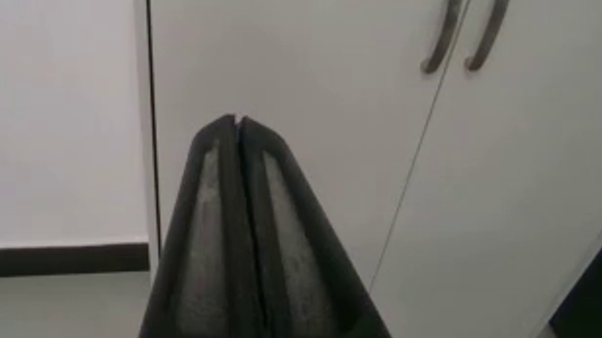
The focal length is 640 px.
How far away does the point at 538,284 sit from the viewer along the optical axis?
34.82 inches

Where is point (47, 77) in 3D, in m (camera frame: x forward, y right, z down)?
(0.835, -0.347, -0.127)

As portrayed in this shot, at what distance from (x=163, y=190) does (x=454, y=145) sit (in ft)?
0.945

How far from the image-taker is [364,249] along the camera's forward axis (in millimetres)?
759

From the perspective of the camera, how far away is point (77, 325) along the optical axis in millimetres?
1060

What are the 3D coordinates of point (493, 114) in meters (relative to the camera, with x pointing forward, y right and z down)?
(0.642, 0.176, -0.051)

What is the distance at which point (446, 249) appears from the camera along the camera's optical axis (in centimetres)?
78.9

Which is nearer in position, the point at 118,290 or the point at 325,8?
the point at 325,8

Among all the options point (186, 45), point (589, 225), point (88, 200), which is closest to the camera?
point (186, 45)

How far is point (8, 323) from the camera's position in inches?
40.87

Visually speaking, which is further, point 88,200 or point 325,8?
point 88,200

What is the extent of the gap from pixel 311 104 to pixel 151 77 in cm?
14.9

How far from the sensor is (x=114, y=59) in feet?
2.753

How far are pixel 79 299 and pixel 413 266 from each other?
61.0cm

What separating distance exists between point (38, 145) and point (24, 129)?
3.6 cm

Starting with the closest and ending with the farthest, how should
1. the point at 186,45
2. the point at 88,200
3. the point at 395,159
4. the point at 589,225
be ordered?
the point at 186,45
the point at 395,159
the point at 589,225
the point at 88,200

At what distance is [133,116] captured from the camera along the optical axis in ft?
2.982

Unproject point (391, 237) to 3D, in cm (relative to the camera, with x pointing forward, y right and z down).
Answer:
(75.3, 9.8, 7.7)

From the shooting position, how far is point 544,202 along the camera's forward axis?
0.758 meters

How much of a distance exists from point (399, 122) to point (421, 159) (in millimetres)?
62

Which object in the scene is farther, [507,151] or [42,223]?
[42,223]

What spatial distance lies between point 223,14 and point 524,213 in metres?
0.449

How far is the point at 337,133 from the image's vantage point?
61.2cm
